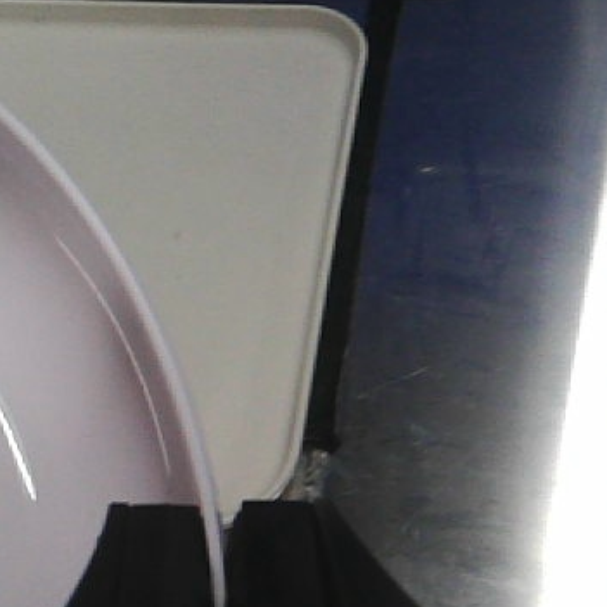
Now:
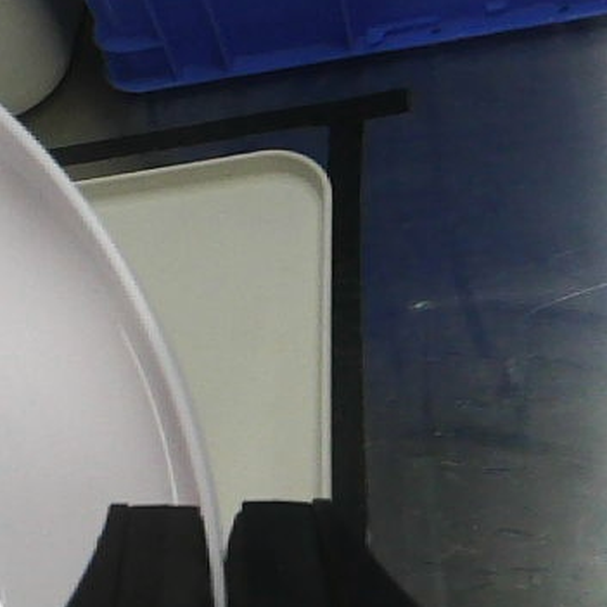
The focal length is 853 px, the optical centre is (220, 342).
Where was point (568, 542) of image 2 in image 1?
[520, 379]
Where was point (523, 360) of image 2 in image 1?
[510, 229]
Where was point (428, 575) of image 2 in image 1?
[394, 389]
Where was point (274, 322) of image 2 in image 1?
[289, 161]
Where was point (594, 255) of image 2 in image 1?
[590, 152]
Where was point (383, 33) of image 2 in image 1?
out of view
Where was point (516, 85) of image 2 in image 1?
out of view
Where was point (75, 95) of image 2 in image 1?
out of view
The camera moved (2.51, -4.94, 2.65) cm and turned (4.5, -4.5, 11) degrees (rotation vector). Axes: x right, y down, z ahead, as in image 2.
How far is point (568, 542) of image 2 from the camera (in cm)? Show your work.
In image 1: (520, 379)
Lens distortion: small
Without the rotation = (520, 379) rotated by (-4.5, 4.5, -11) degrees = (607, 382)
Disparity in y = 382 − 542 = -160 px
Pixels from centre = 382 − 342 = 40 px
Depth = (focal length × move down − pixels from centre × move ahead) ÷ disparity = (853 × (-4.94) − 40 × 2.65) ÷ (-160) = (-4213.82 − 106) ÷ (-160) = -4319.82 ÷ (-160) = 27.0 cm
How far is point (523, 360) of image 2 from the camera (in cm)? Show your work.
In image 1: (510, 229)
Lens distortion: small
Without the rotation = (510, 229) rotated by (-4.5, 4.5, -11) degrees = (562, 233)
Disparity in y = 233 − 360 = -127 px
Pixels from centre = 233 − 342 = -109 px
Depth = (focal length × move down − pixels from centre × move ahead) ÷ disparity = (853 × (-4.94) − (-109) × 2.65) ÷ (-127) = (-4213.82 − (-288.85)) ÷ (-127) = -3924.97 ÷ (-127) = 30.9 cm
